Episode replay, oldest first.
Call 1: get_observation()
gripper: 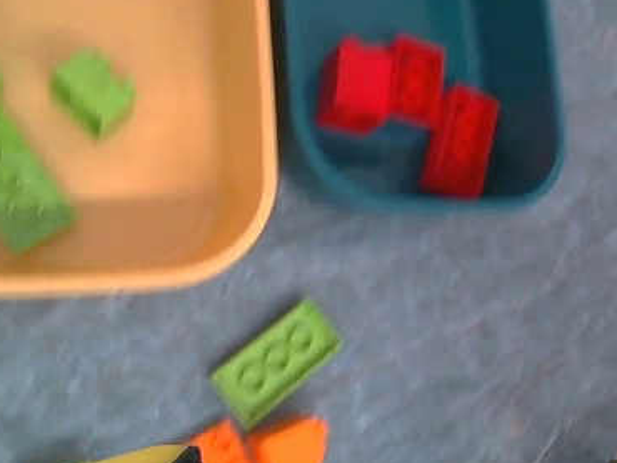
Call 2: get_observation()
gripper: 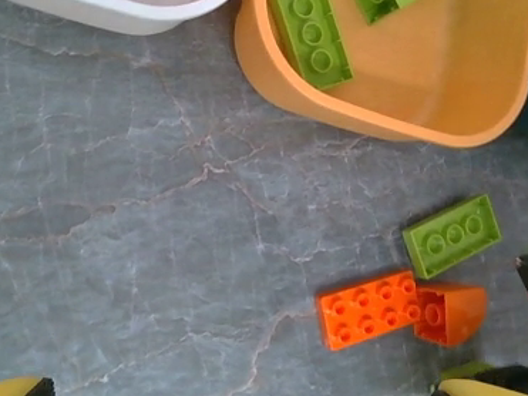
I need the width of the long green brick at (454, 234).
About 3.6cm.
